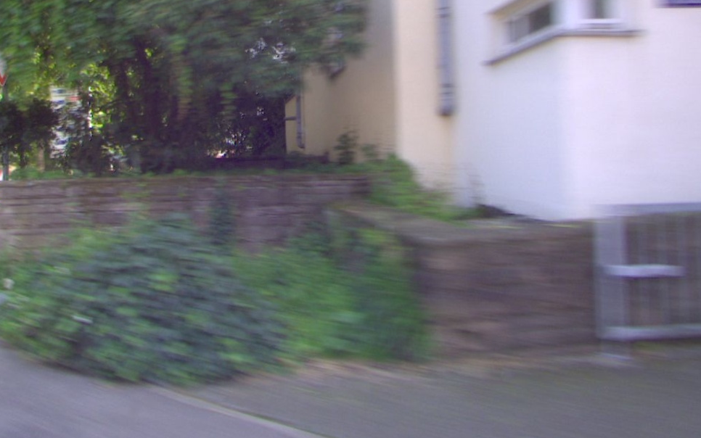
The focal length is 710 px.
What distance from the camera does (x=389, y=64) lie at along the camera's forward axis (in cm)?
865

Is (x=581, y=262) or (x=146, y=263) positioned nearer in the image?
(x=146, y=263)

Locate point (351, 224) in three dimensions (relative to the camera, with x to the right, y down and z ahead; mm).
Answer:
(-5, 44, 6764)

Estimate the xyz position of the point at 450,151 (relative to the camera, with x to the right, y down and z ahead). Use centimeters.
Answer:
(113, -76, 849)

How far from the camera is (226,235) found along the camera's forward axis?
7806mm

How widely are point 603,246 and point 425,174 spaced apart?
3.54 m

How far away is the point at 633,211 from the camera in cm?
504

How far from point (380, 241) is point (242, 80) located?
2.39m

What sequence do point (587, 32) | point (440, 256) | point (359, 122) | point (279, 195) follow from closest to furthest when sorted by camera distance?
point (440, 256) → point (587, 32) → point (279, 195) → point (359, 122)

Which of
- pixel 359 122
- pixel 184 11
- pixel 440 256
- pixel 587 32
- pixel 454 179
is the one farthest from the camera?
pixel 359 122

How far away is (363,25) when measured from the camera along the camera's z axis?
774 centimetres

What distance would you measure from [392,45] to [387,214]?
8.94 ft

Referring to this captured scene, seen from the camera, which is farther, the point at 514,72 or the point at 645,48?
the point at 514,72

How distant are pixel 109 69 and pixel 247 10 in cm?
285

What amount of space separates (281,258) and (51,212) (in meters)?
2.57

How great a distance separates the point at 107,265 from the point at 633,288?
350 cm

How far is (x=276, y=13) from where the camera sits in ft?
26.7

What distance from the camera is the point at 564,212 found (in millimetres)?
6179

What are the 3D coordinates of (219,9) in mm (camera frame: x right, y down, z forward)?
(-1271, -1965, 6721)

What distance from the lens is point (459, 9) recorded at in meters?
8.07

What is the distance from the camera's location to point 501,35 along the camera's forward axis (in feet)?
24.3

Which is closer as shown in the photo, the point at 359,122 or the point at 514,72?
the point at 514,72

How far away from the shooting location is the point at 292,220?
8018 millimetres
